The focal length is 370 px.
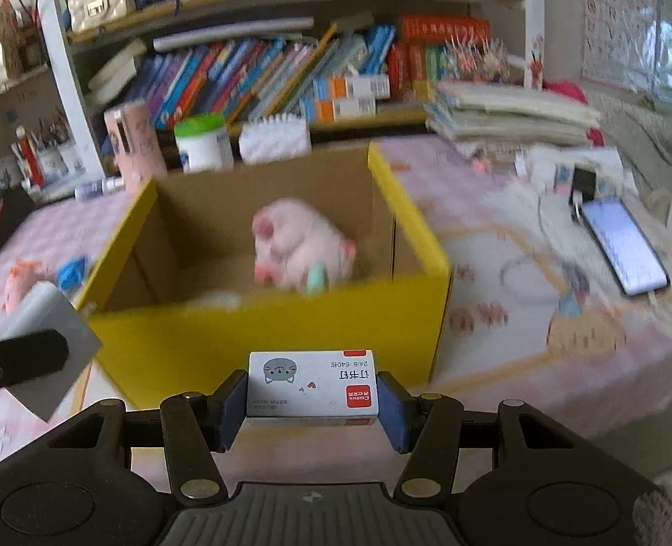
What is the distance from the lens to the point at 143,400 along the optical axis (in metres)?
0.244

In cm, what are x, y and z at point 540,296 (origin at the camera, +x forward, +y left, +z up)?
(35.3, -21.4, -2.2)

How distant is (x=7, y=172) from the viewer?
69.0cm

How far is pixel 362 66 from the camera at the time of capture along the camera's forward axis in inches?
27.55

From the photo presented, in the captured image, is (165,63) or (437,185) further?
(165,63)

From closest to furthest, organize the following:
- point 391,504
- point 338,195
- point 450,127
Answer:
1. point 391,504
2. point 338,195
3. point 450,127

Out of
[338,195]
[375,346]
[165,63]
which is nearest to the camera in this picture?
[375,346]

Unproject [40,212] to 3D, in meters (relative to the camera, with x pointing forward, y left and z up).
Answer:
(0.630, 0.642, 0.143)

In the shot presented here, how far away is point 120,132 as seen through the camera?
52.5cm

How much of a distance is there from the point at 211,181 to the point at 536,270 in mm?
366

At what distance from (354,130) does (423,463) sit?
0.750 meters

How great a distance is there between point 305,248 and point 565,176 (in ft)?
1.434

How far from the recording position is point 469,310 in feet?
1.137

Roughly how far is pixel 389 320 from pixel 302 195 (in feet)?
0.698

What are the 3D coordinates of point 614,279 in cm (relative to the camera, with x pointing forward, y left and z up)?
(35.4, -33.0, -0.3)

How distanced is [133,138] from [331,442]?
0.566 m

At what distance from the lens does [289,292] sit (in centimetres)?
37.5

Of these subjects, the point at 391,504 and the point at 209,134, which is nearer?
the point at 391,504

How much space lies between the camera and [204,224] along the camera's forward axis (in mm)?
394

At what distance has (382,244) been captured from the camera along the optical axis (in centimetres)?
38.3

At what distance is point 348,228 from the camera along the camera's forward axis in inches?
16.79

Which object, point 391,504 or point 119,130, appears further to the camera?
point 119,130

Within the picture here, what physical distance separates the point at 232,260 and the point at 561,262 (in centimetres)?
38.6
